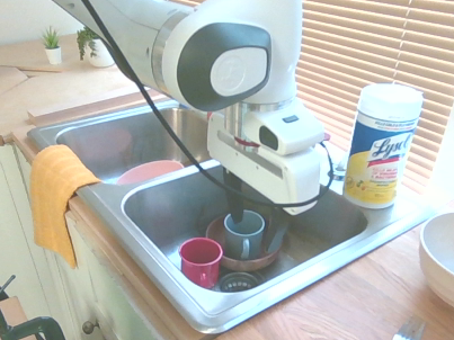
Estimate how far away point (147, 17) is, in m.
0.461
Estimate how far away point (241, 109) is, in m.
0.514
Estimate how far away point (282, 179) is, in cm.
53.3
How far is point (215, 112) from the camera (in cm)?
45.7
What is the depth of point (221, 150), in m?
0.630
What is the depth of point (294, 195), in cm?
51.8
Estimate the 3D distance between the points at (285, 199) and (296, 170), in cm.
4.9
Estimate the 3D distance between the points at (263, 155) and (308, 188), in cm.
7.3
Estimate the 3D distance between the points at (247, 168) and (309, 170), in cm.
10.2
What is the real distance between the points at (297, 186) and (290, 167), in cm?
2.5
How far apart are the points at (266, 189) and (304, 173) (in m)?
0.070
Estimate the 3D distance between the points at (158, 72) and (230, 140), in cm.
17.9
